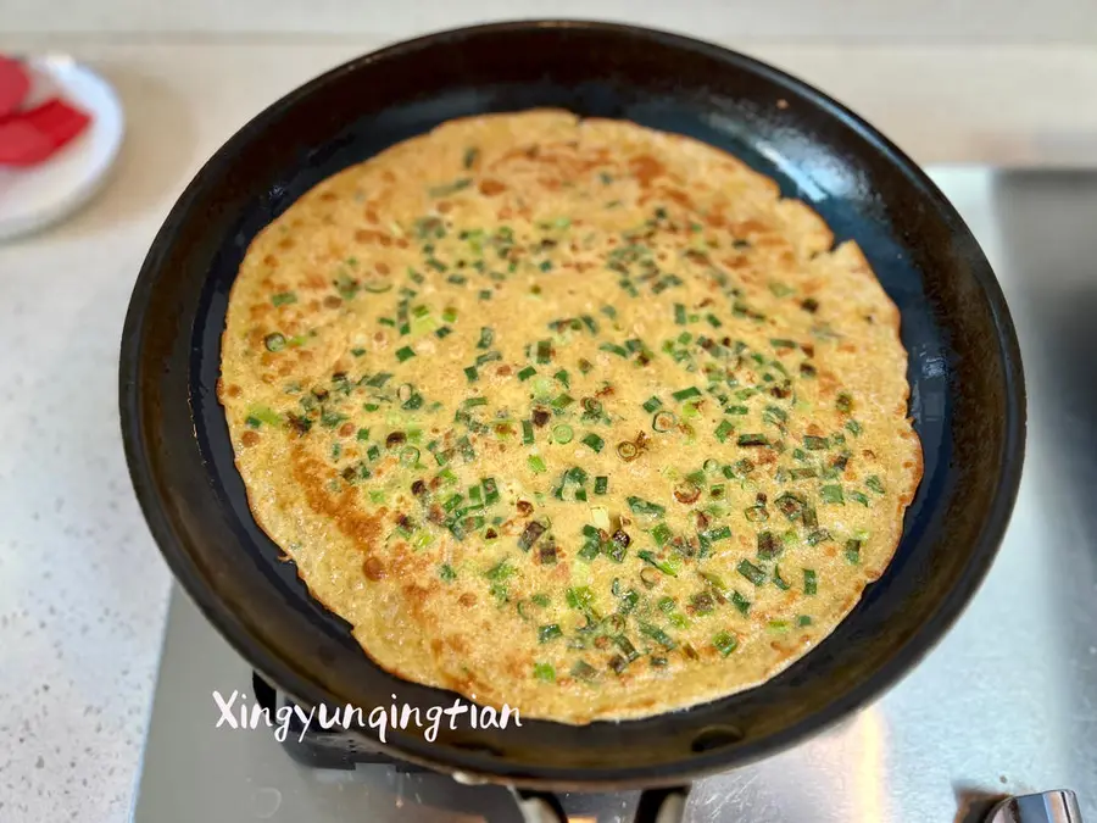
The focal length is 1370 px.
The camera depth at the pan rim is 38 cm.
In camera coordinates, the pancake at (x=569, y=412) has a depth of 46 cm.
From the pan rim at (x=491, y=762) to the pancake at (x=569, y=412) it is 13 cm.
As the crow flies, the spot at (x=816, y=407) to the spot at (x=563, y=223) is 12 cm.
The 3D distance between the spot at (x=558, y=224) and the spot at (x=785, y=434) comes to 12 cm.
The spot at (x=785, y=434) sits 47 cm from the camera.
The spot at (x=563, y=223) is at a depth of 51 cm.
The photo places the spot at (x=816, y=407) at a depth of 47 cm.
